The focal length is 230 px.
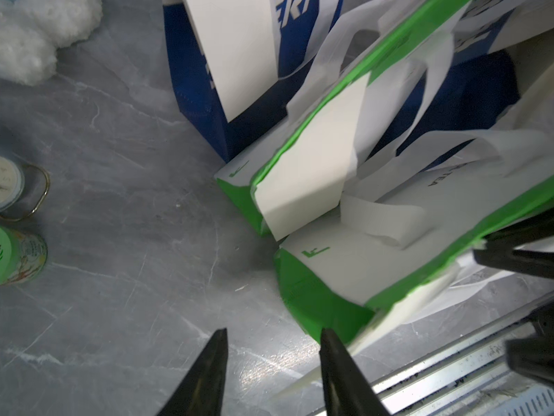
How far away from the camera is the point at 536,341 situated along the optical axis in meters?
0.09

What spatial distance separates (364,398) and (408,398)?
366mm

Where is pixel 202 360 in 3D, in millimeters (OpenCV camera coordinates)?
(-23, 44, 72)

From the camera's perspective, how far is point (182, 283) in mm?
321

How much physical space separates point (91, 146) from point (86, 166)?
0.095 feet

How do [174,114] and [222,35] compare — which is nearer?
[222,35]

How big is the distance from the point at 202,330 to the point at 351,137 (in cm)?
29.7

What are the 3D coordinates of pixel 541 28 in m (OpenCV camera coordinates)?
(0.202, -0.128, 0.179)

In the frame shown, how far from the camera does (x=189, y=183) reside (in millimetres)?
351

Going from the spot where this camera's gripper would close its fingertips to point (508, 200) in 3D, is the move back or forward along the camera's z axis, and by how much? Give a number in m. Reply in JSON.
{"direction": "forward", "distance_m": 0.025}

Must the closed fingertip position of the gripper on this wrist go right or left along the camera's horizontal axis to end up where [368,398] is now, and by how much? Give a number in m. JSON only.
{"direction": "right", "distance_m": 0.024}

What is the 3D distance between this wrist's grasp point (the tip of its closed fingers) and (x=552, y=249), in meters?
0.15

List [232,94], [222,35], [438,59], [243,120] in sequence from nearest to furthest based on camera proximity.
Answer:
[438,59] → [222,35] → [232,94] → [243,120]

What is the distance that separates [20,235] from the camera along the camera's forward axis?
0.921 ft

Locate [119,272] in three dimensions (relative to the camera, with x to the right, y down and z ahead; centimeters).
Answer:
(-21.3, 8.2, 31.5)

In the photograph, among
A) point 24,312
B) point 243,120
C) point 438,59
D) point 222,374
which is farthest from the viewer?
point 24,312

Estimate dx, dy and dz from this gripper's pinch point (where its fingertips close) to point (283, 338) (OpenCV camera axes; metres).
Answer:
(0.008, 0.119, 0.226)

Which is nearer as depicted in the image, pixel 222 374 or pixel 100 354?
pixel 222 374

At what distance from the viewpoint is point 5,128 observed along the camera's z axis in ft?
1.07

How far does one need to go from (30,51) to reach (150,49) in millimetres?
169

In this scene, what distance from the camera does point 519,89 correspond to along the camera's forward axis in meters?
0.21

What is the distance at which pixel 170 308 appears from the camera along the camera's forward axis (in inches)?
12.35

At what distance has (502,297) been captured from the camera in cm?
37.1

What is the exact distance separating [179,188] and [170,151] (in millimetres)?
57

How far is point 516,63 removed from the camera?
21.4cm

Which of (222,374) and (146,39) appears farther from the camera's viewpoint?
(146,39)

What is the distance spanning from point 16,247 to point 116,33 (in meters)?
0.34
